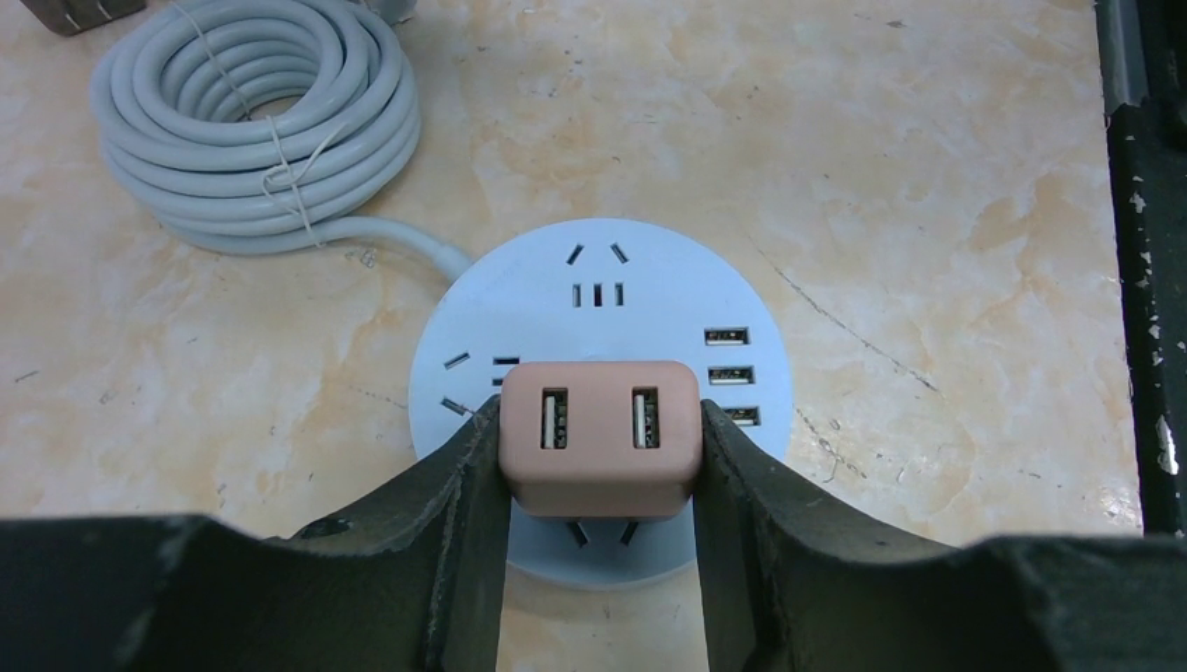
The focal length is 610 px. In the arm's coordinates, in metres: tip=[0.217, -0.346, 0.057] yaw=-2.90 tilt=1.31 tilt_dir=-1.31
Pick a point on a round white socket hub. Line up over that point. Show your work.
Round white socket hub: pixel (599, 290)
Going straight down, the gripper lands at: (603, 414)
Error right in the image: about -0.003 m
Error up in the image: about 0.043 m
Image right, in the arm's axes = (cos(yaw), sin(yaw)) = (cos(-2.90), sin(-2.90)) = (-0.971, -0.239)
Image up, in the arm's axes = (-sin(yaw), cos(yaw)) = (0.239, -0.971)
Move = error right * image right + error up * image up = -0.003 * (-0.971, -0.239) + 0.043 * (0.239, -0.971) = (0.013, -0.041) m
Goal = tip + move = (0.217, -0.346) + (0.013, -0.041) = (0.230, -0.387) m
Length of the move = sqrt(0.013^2 + (-0.041)^2) = 0.043 m
Lined up already (within 0.02 m)? 0.043 >= 0.02, so no
